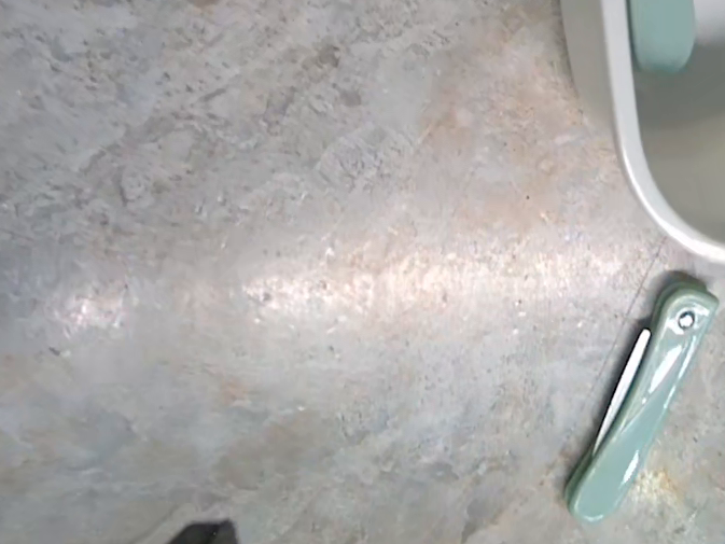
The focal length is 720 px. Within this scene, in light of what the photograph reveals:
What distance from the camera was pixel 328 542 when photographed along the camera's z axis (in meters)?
0.28

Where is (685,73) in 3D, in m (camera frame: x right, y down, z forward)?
(0.105, -0.060, 0.216)

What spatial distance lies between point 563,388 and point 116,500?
147 millimetres

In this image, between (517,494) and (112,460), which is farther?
(517,494)

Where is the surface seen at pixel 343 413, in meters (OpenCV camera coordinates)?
(-0.003, 0.042, 0.259)

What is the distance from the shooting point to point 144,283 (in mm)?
230

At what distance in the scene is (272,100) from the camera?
211 millimetres

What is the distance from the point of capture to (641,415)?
0.27m

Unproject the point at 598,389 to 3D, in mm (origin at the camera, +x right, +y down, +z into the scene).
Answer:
(89, 42, 270)

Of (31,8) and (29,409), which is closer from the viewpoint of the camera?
(31,8)

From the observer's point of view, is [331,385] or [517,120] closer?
[517,120]

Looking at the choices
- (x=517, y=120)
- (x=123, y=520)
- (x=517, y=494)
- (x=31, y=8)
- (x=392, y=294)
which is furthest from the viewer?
(x=517, y=494)

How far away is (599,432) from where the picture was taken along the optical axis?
276 millimetres

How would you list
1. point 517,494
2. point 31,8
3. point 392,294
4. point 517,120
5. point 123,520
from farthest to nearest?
point 517,494, point 123,520, point 392,294, point 517,120, point 31,8

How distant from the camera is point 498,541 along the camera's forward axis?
0.29 metres

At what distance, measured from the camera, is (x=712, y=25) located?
211 millimetres

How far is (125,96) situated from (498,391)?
0.15 m

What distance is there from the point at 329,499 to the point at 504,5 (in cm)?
16.7

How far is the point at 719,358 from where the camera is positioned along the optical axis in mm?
273

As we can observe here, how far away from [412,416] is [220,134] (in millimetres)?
111

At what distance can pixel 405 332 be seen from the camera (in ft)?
0.81

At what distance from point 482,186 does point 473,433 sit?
0.09 metres

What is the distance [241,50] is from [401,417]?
0.13 m
